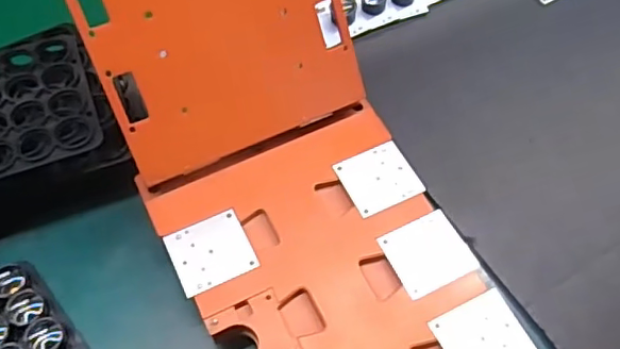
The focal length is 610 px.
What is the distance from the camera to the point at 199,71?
0.378m

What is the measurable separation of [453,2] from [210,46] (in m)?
0.252

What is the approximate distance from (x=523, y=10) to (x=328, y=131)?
232 mm

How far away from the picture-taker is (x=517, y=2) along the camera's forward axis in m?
0.532

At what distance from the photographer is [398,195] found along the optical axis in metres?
0.400

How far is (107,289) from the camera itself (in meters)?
0.401

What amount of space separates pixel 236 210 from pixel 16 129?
14.8 cm

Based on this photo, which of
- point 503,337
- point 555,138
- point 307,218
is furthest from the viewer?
point 555,138

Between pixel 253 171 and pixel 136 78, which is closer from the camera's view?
pixel 136 78

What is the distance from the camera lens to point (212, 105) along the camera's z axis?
1.269 feet

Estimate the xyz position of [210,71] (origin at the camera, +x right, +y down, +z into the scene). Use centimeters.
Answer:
(-6.2, -6.4, 38.0)

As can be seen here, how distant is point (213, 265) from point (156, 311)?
0.191 feet

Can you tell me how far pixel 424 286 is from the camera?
0.364m

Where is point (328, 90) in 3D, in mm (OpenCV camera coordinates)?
(12, -56, 408)

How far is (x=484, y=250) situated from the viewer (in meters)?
0.414

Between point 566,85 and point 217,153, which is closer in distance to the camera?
point 217,153

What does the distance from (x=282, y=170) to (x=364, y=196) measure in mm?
57

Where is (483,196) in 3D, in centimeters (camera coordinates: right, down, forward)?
(12.4, 1.6, 43.6)

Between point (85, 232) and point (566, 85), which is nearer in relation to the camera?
point (85, 232)

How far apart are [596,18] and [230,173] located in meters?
0.338

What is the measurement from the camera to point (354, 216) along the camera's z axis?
1.281ft

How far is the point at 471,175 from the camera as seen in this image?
0.446m

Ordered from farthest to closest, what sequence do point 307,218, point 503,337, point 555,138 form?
point 555,138, point 307,218, point 503,337
